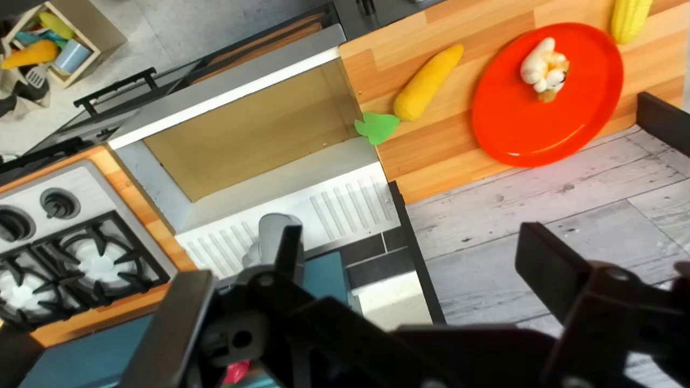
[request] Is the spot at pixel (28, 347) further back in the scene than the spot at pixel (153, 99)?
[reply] No
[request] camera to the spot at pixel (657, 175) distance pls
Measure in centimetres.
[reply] Around 47.5 cm
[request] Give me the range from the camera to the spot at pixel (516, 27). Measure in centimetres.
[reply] Around 46.5 cm
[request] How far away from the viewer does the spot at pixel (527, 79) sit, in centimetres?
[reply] Around 45.1 cm
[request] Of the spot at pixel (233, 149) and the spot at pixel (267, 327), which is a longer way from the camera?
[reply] The spot at pixel (233, 149)
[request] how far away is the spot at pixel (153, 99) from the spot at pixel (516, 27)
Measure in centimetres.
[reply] Around 69.7 cm
